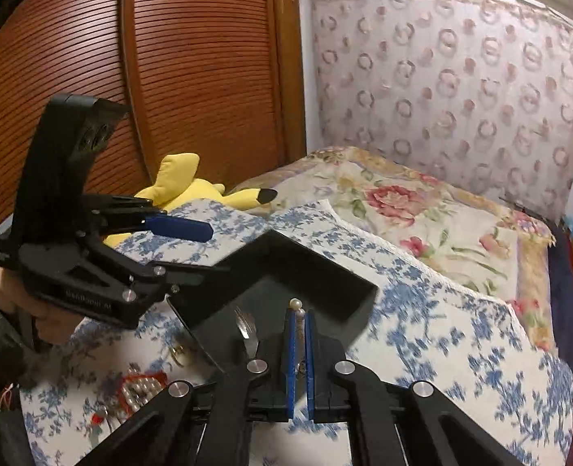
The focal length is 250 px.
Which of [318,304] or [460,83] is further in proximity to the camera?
[460,83]

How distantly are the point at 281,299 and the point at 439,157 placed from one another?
1.88 meters

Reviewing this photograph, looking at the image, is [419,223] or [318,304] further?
[419,223]

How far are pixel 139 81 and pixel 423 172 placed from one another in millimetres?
1921

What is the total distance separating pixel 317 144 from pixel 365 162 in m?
1.15

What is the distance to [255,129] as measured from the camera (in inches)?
44.78

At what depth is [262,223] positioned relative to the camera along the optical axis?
14.78 inches

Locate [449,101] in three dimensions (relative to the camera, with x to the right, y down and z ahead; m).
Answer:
(1.126, -0.970, 1.320)

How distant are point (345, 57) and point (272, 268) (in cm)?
206.8

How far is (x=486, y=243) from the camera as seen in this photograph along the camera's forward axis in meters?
0.69

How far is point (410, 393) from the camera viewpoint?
5.6 centimetres

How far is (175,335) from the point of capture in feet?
0.74

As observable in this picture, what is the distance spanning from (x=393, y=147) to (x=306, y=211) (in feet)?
4.73

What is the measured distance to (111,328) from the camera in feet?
0.77

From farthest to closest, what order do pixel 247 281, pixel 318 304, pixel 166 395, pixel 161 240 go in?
pixel 161 240
pixel 247 281
pixel 318 304
pixel 166 395

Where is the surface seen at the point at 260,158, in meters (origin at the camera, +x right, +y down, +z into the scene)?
(-0.132, -0.378, 1.236)

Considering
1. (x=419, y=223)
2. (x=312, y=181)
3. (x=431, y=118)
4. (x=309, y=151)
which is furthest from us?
(x=309, y=151)

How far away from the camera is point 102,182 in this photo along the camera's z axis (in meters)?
0.69

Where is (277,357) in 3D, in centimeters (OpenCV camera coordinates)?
(-0.4, 4.5, 8.3)

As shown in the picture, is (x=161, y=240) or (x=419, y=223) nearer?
(x=161, y=240)

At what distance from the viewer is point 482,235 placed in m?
0.73

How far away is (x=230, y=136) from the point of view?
41.14 inches

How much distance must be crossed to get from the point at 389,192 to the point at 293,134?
27.82 inches
